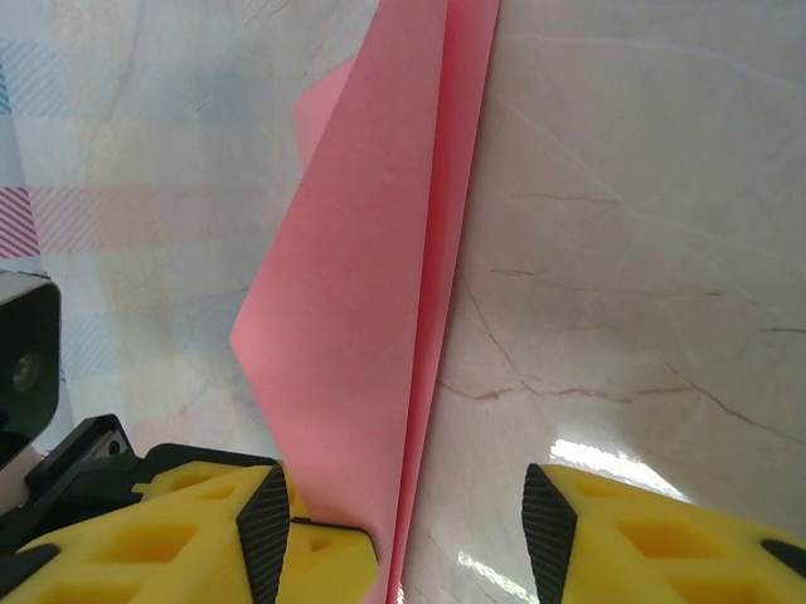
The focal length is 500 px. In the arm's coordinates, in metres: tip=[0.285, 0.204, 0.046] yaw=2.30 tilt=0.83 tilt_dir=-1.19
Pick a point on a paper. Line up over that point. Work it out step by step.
Paper: pixel (471, 30)
Spot straight below the gripper: (516, 426)
Error right in the image ≈ -0.010 m
Error up in the image ≈ 0.088 m
Image right, in the arm's axes = (cos(yaw), sin(yaw)) = (cos(2.30), sin(2.30)) = (-0.666, 0.746)
Image up, in the arm's axes = (-sin(yaw), cos(yaw)) = (-0.746, -0.666)
Move = error right · image right + error up · image up = -0.010 · (-0.666, 0.746) + 0.088 · (-0.746, -0.666) = (-0.059, -0.066) m
Goal = tip + move = (0.285, 0.204) + (-0.059, -0.066) = (0.226, 0.138) m
Distance to move = √((-0.059)² + (-0.066)²) = 0.089 m
Lined up already (within 0.02 m)? 0.089 ≥ 0.02, so no
